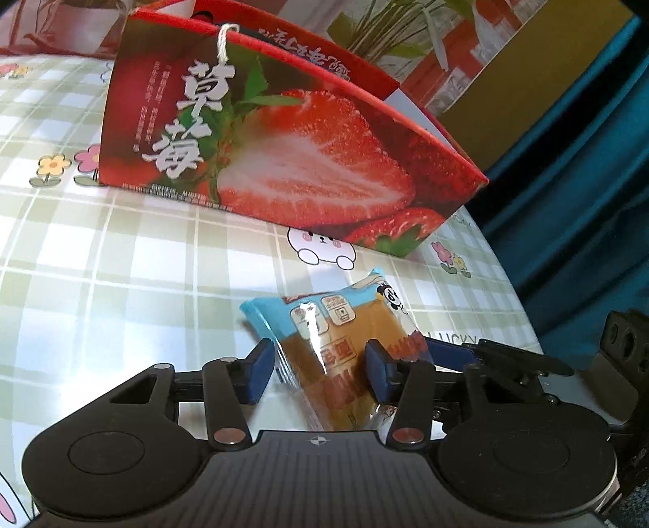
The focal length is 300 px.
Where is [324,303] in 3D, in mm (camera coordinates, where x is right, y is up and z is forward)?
(6, -14, 156)

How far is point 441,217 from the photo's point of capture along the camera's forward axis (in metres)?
0.275

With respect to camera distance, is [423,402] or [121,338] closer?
[423,402]

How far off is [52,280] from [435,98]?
0.659 metres

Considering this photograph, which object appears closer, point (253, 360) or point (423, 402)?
point (423, 402)

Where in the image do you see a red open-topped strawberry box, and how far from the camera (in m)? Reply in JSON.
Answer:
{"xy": [283, 155], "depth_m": 0.190}

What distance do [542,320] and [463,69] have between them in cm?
52.6

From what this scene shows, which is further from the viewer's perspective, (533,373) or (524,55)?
(524,55)

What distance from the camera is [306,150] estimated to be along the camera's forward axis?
18.9 centimetres

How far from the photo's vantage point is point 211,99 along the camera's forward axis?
5.73 inches

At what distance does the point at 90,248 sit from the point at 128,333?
0.199ft

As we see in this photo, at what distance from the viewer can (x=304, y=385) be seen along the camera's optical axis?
0.460 ft

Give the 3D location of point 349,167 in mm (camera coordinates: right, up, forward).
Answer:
(26, 78, 207)

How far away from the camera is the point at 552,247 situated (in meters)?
0.465

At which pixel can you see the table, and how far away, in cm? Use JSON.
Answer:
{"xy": [122, 264], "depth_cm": 15.6}

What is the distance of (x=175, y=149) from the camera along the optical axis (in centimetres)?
16.7

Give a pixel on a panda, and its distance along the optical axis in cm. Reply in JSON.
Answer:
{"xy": [336, 349], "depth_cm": 14.5}

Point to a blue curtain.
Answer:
(588, 182)

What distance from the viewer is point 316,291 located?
0.228 m

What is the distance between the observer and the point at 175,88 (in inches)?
5.24

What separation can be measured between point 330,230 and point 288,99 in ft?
0.427
